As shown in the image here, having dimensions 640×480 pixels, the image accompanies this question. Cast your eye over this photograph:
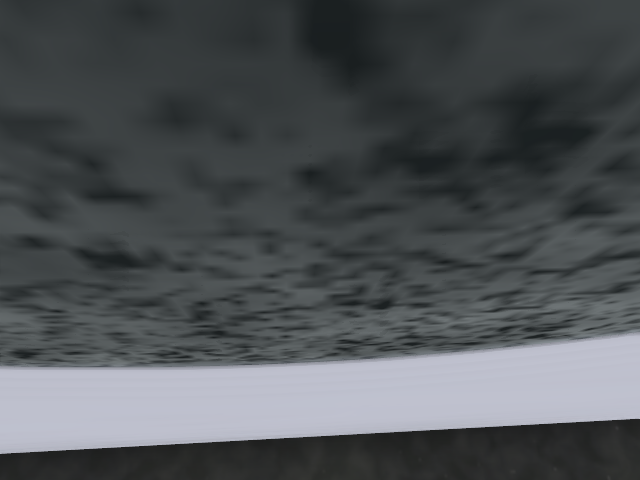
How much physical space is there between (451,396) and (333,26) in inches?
4.61

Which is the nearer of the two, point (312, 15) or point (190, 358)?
point (312, 15)

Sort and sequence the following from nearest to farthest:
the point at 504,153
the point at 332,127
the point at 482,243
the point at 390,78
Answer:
the point at 390,78, the point at 332,127, the point at 504,153, the point at 482,243

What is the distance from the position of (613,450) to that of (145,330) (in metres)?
0.799

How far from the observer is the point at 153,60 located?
0.475 feet

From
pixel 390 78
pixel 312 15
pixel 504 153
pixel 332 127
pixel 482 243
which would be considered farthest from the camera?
pixel 482 243

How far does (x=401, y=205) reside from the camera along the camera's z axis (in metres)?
0.246

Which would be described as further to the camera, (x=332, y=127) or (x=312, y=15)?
(x=332, y=127)

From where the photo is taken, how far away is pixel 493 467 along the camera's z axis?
32.54 inches

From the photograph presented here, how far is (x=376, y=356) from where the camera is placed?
2.344 ft

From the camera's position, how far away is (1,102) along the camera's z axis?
0.159m

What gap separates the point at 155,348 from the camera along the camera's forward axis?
1.863 ft

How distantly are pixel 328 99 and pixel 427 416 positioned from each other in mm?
107

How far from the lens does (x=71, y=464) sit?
0.789 metres

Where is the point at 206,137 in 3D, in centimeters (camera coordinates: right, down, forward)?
(-4.1, -3.7, 18.2)

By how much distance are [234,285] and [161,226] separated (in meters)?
0.111

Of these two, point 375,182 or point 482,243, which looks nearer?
point 375,182

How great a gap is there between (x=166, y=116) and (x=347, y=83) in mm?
61

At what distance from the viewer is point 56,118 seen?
0.550 ft

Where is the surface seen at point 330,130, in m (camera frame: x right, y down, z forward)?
(0.004, -0.039, 0.182)

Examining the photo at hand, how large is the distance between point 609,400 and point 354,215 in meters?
0.189

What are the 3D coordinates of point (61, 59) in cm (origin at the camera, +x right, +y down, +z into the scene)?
(-7.3, -5.1, 14.3)

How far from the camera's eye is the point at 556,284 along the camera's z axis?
399 millimetres
